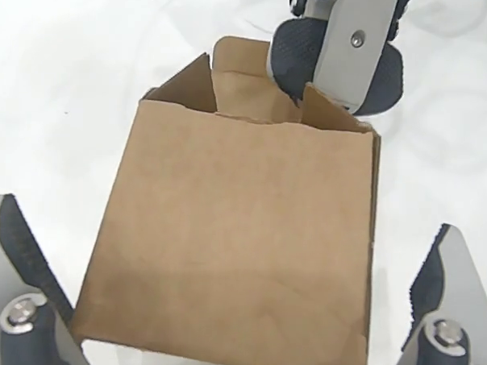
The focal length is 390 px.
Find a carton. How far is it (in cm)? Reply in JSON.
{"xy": [233, 250], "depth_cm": 10.8}
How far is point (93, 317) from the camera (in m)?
0.10
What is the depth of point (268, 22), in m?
0.25
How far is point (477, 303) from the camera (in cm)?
9.4
